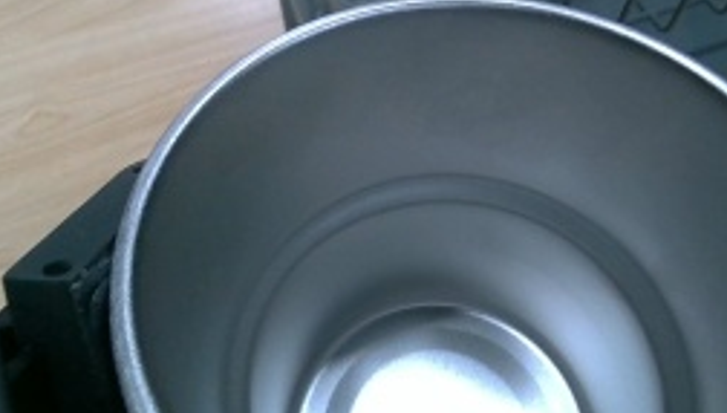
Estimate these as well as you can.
How far is it from the spot at <419, 322> over to the spot at <142, 18>? Answer in mm.
238 millimeters.
What's the camera's distance to the spot at <36, 379>? Answer in mm.
73 millimeters.
Estimate depth: the spot at <10, 73>. Answer in mm.
284 millimeters.
Depth of the spot at <142, 18> from the viewer? Answer in mm.
298 millimeters.
Depth-wise, the spot at <419, 322> or the spot at <716, 12>: which comes first?
The spot at <419, 322>.
Estimate the distance between the camera and the spot at <246, 24>. Answer in mm.
296 millimeters.
At what distance from the camera does the spot at <41, 21> appear? Answer in mm.
299 millimeters.
